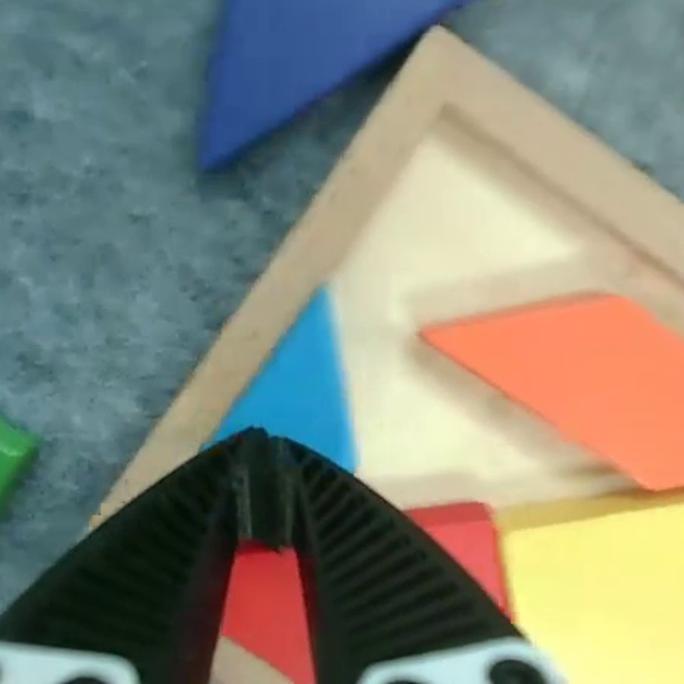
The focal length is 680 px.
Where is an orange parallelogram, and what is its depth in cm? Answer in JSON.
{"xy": [610, 384], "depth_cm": 11.7}
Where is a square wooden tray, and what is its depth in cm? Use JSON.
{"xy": [309, 255], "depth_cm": 11.6}
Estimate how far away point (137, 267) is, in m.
0.126
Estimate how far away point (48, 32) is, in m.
0.119
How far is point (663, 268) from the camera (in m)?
0.116
